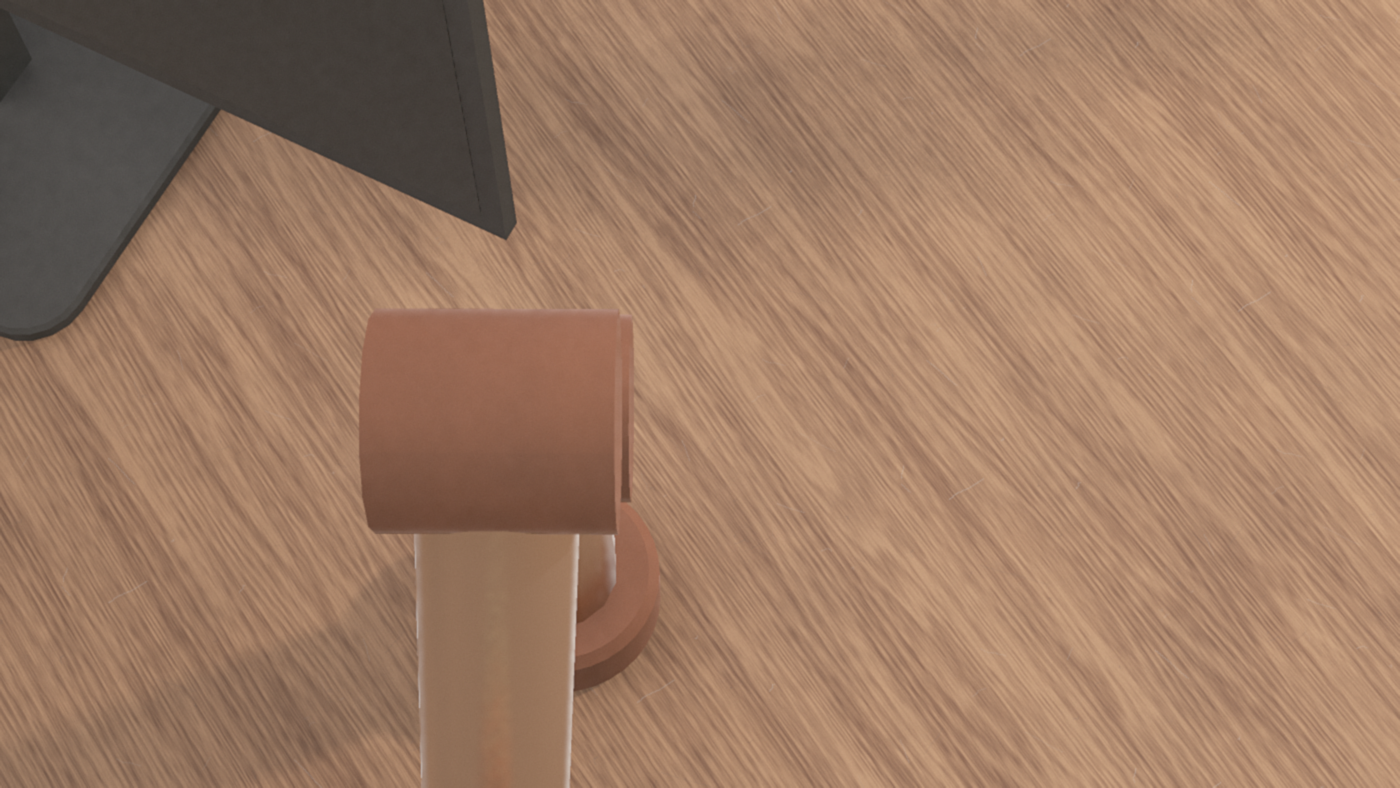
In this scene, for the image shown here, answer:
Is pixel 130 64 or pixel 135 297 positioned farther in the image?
pixel 135 297

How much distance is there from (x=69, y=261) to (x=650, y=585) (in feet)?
0.942

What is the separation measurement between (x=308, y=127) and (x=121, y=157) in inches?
7.30

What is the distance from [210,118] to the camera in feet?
3.185

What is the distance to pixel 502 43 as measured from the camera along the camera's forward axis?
993 mm

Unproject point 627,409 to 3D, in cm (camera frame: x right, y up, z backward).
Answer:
(-2.2, -0.5, -68.6)

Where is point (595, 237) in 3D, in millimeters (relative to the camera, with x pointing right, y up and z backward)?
(-44, 66, -954)

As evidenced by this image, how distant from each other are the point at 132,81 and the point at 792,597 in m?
0.364

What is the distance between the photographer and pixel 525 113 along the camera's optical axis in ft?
3.211

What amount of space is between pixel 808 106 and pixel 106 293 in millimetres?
310

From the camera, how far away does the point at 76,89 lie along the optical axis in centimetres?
97.1

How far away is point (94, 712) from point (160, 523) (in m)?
0.080

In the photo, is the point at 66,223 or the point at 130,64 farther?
the point at 66,223

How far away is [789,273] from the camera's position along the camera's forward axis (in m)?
0.948

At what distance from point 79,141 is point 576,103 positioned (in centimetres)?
21.3

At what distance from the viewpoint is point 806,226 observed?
0.957 m

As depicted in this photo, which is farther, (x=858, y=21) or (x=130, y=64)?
(x=858, y=21)

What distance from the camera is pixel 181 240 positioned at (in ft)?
3.127

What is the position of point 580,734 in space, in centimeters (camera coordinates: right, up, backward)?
(-4.6, -13.1, -86.7)

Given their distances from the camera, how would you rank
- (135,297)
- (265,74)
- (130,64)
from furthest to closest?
(135,297) → (130,64) → (265,74)

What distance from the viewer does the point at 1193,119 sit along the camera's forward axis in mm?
979

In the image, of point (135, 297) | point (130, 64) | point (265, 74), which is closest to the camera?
point (265, 74)

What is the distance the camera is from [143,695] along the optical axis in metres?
0.873
